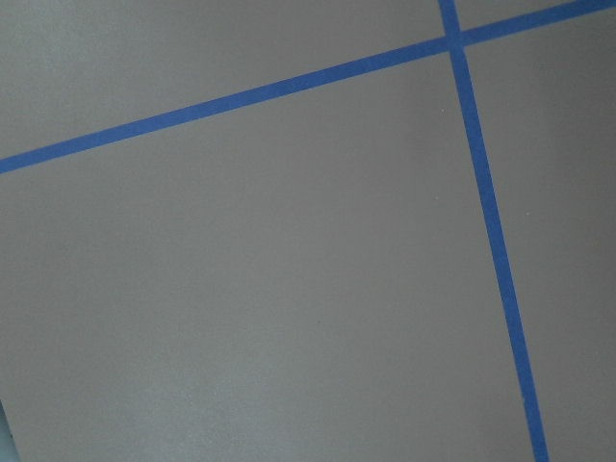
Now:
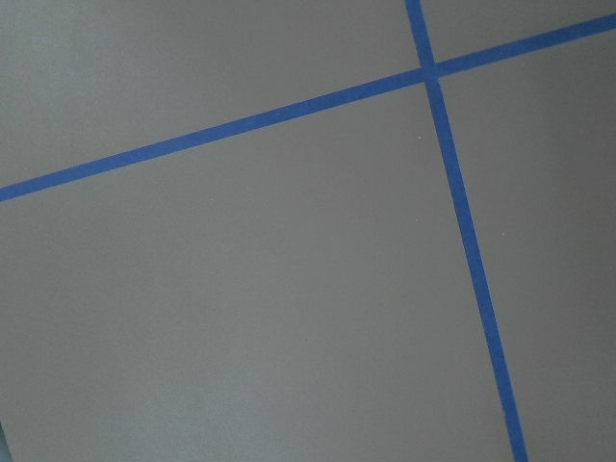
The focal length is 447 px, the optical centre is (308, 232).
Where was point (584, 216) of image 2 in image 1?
[613, 195]
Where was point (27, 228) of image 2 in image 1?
[28, 202]
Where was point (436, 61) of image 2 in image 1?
[462, 29]
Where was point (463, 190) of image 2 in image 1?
[487, 166]
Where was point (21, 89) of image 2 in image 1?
[21, 54]
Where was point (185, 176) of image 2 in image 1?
[194, 149]
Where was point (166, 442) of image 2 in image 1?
[173, 425]
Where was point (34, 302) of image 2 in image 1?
[35, 280]
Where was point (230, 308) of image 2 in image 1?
[240, 287]
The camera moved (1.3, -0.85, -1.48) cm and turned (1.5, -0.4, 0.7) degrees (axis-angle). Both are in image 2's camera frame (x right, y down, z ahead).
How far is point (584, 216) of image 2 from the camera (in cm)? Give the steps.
Same point in image 1: (613, 195)
Lens distortion: small
Corrected for the turn = (613, 195) rotated by (-1.5, 0.4, -0.7) degrees = (617, 203)
Disparity in x = 617 − 584 = 33 px
Pixels from centre = 617 − 308 = 309 px
Depth = (focal length × move right − pixels from centre × move ahead) ÷ disparity = (447 × 1.3 − 309 × (-1.48)) ÷ 33 = (581.1 − (-457.32)) ÷ 33 = 1038.42 ÷ 33 = 31.5 cm
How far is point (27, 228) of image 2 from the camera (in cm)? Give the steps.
Same point in image 1: (28, 202)
Lens distortion: small
Corrected for the turn = (28, 202) rotated by (-1.5, 0.4, -0.7) degrees = (32, 217)
Disparity in y = 217 − 228 = -11 px
Pixels from centre = 217 − 232 = -15 px
Depth = (focal length × move down − pixels from centre × move ahead) ÷ disparity = (447 × (-0.85) − (-15) × (-1.48)) ÷ (-11) = (-379.95 − 22.2) ÷ (-11) = -402.15 ÷ (-11) = 36.6 cm
